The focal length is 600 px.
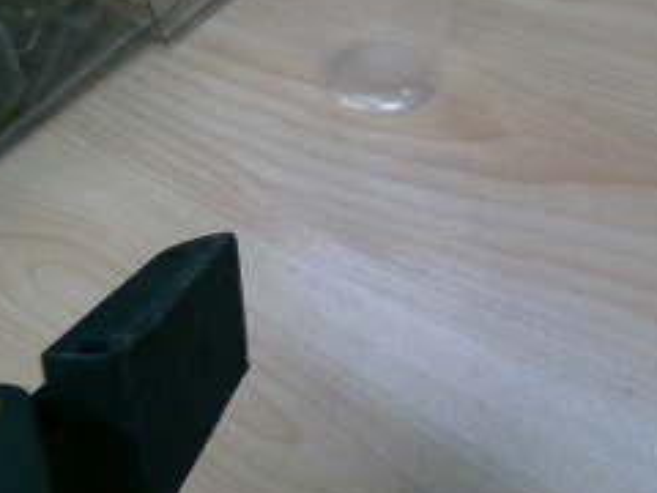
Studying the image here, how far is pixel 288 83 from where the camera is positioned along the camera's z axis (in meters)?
0.24

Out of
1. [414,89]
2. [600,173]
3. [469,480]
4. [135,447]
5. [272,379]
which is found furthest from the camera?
[414,89]

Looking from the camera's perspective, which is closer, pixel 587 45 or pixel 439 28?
pixel 439 28

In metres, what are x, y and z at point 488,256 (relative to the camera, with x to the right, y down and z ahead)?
(0.051, 0.003, 0.184)

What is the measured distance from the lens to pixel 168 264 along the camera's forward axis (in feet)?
0.29

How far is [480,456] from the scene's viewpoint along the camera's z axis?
0.15 metres

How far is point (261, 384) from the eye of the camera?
16.9 cm

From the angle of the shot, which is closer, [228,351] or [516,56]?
[228,351]

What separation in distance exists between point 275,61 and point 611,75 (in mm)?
138

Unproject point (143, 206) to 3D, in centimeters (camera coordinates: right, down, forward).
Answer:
(-6.1, -1.3, 21.2)

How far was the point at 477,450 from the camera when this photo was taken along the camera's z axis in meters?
0.15

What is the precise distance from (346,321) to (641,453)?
0.09 metres

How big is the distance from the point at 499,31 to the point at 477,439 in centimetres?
17.7

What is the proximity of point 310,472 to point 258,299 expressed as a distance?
0.179 ft

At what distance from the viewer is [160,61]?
258 millimetres

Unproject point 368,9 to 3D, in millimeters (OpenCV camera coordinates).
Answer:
(13, -75, 189)

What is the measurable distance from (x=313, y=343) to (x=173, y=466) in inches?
3.88

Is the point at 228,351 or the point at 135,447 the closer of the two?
the point at 135,447

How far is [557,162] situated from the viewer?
0.20 metres

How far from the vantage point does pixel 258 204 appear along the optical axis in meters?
0.21

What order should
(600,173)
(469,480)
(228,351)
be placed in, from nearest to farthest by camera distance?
1. (228,351)
2. (469,480)
3. (600,173)

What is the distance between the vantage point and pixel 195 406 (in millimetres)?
83
